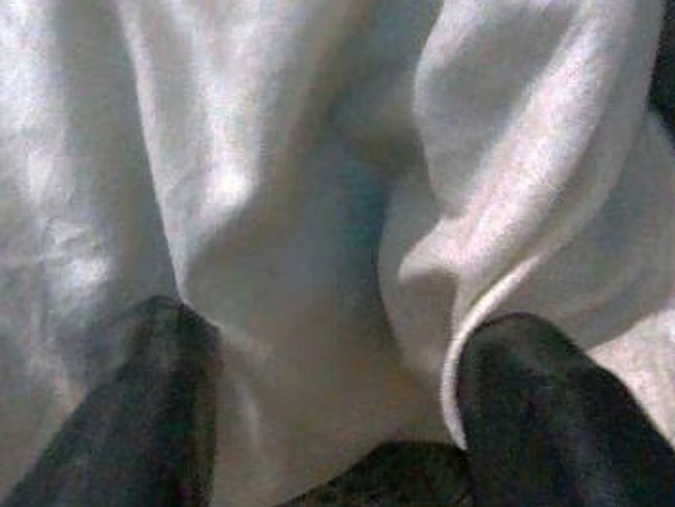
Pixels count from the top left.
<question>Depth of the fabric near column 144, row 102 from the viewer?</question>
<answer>0.090 m</answer>
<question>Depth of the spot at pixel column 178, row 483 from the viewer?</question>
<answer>0.066 m</answer>
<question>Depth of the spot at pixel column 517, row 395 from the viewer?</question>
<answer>0.083 m</answer>
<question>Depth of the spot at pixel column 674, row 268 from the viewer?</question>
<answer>0.122 m</answer>
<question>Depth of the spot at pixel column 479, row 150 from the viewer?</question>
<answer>0.099 m</answer>
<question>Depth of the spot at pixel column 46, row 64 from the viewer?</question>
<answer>0.085 m</answer>
